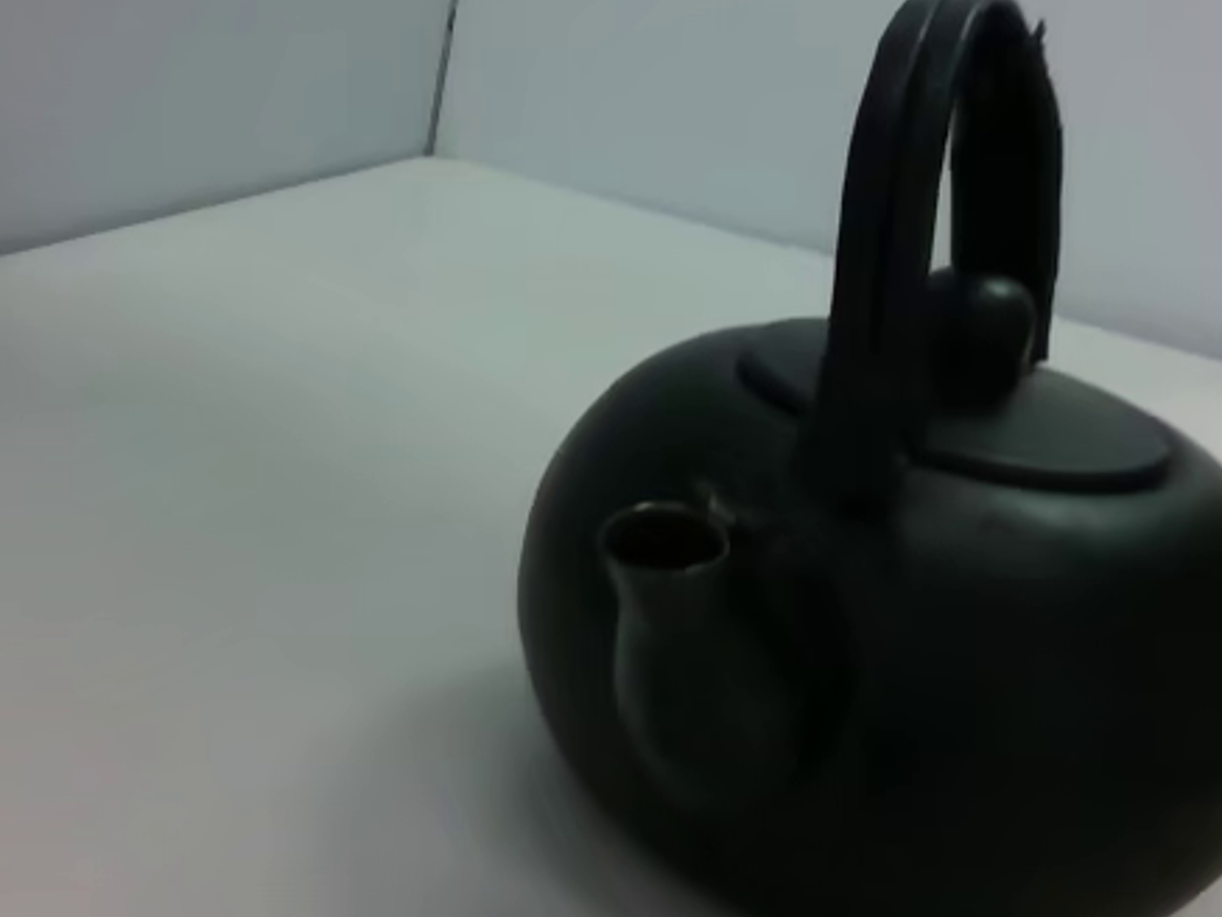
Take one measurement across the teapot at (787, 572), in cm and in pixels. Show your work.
Physical size ≈ 11.3 cm
Edge pixels: (536, 688), (1138, 411)
Size in pixels = √((1138 − 536)² + (688 − 411)²) = 663 px
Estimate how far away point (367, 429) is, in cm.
48.0
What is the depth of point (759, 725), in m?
0.242
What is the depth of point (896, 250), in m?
0.253
